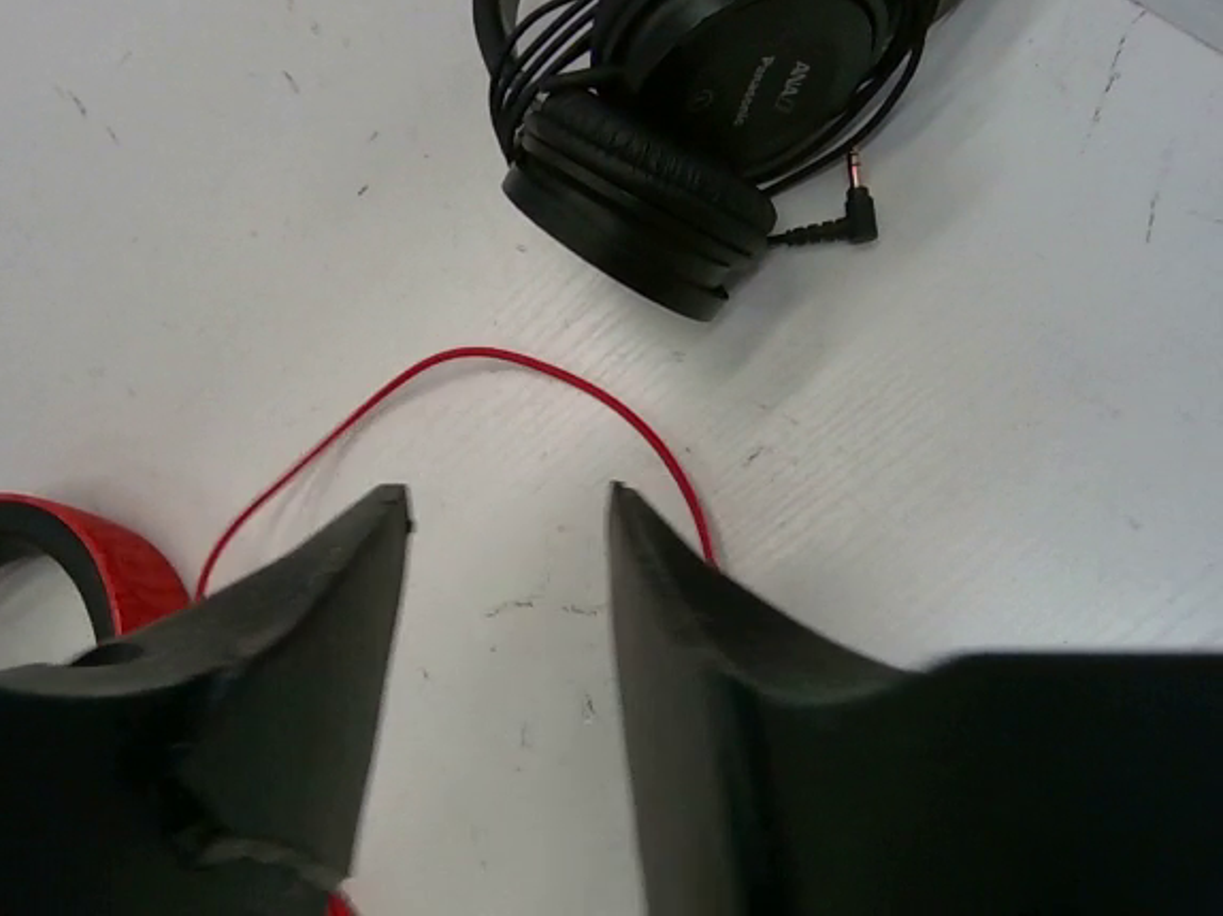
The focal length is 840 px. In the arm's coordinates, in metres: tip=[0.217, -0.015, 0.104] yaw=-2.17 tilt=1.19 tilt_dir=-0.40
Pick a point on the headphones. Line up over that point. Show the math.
Headphones: at (685, 86)
Spot straight below the gripper: (665, 556)
Error right in the image: about 0.027 m
Error up in the image: about 0.101 m
Image right, in the arm's axes = (cos(yaw), sin(yaw)) = (cos(-2.17), sin(-2.17)) = (-0.564, -0.826)
Image up, in the arm's axes = (-sin(yaw), cos(yaw)) = (0.826, -0.564)
Move = error right * image right + error up * image up = 0.027 * (-0.564, -0.826) + 0.101 * (0.826, -0.564) = (0.068, -0.079) m
New position = tip + move = (0.217, -0.015) + (0.068, -0.079) = (0.285, -0.094) m
Distance to move = sqrt(0.068^2 + (-0.079)^2) = 0.104 m
Lined up before the move (within 0.02 m)? 0.104 >= 0.02, so no
